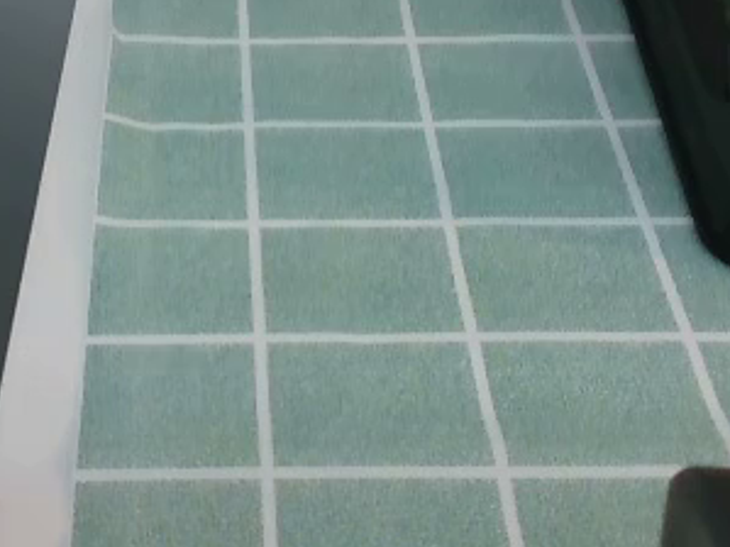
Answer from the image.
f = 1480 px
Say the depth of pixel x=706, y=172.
roughly 36.2cm
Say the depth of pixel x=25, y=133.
roughly 69.1cm
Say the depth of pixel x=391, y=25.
roughly 43.5cm
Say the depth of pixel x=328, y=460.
roughly 30.8cm
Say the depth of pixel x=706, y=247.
roughly 36.4cm
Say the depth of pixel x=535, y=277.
roughly 35.2cm
